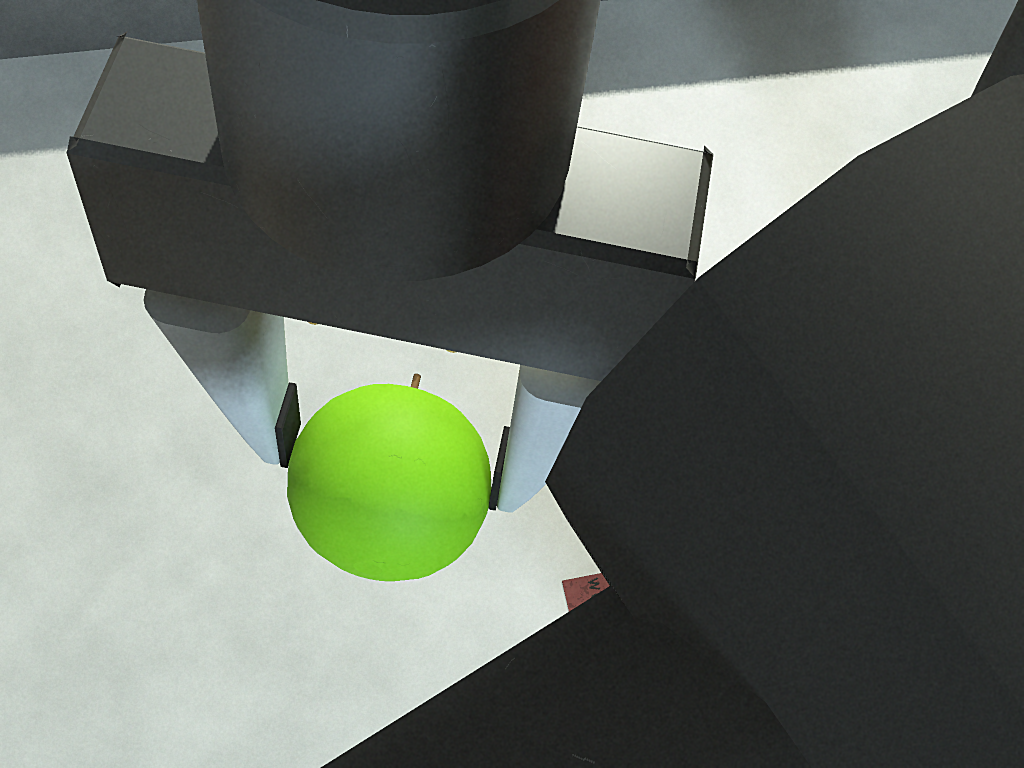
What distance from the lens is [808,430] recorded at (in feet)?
0.515

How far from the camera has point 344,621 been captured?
75.8 centimetres

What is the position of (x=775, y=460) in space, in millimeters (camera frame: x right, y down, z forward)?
(31, 9, 160)

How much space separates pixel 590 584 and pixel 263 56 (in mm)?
576

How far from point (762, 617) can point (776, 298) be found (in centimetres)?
3.8

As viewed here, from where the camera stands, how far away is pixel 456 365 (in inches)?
32.58

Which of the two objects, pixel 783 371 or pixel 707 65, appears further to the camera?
pixel 707 65

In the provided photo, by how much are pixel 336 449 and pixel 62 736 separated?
0.419m

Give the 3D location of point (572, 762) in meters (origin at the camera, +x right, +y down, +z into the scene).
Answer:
(0.008, 0.050, 0.179)

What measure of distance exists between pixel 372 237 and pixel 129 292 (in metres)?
0.629

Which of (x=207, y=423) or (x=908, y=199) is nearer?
(x=908, y=199)

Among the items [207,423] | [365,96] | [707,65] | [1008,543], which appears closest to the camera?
[1008,543]

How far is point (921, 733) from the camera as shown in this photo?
0.494 ft

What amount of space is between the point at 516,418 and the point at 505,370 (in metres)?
0.476

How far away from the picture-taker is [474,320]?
31.0cm

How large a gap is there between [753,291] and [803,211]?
11mm

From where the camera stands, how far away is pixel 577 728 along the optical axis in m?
0.181

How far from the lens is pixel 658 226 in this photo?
28.3 cm

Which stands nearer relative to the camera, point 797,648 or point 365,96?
point 797,648

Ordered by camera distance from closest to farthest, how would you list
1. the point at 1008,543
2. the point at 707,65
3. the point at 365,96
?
the point at 1008,543 < the point at 365,96 < the point at 707,65

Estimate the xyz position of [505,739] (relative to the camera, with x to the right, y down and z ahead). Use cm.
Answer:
(-0.1, 4.9, 18.7)

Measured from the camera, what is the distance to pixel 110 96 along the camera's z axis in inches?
11.36

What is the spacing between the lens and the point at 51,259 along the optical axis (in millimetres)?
857
